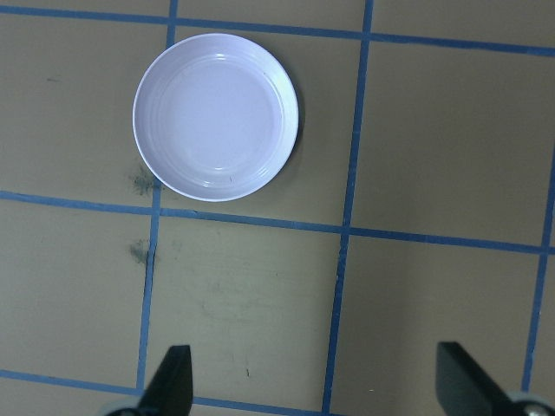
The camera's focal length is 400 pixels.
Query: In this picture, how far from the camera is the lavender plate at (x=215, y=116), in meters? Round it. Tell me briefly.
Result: The camera sees the lavender plate at (x=215, y=116) at a depth of 0.50m.
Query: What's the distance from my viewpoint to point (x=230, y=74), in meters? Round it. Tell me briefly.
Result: The camera is separated from point (x=230, y=74) by 0.49m.
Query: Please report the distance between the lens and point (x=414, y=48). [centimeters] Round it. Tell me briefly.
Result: The z-distance from the camera to point (x=414, y=48) is 49cm.
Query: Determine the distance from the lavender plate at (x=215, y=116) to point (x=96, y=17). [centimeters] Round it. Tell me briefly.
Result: A straight line from the lavender plate at (x=215, y=116) to point (x=96, y=17) would be 20cm long.
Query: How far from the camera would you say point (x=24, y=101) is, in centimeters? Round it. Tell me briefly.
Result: The camera is separated from point (x=24, y=101) by 52cm.
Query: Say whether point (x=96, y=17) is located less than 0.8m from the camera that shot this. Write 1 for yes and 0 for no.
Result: 1
